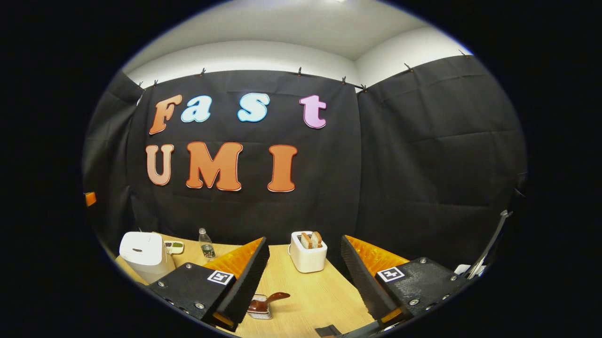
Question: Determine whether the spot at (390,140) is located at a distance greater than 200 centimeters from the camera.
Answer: No.

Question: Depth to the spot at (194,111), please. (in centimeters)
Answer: 71.7 centimeters.

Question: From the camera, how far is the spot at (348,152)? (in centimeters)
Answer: 99.1 centimeters.

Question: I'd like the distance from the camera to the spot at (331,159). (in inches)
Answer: 38.1 inches.

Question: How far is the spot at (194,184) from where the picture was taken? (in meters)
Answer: 0.729 meters.

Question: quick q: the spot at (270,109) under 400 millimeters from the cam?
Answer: No.

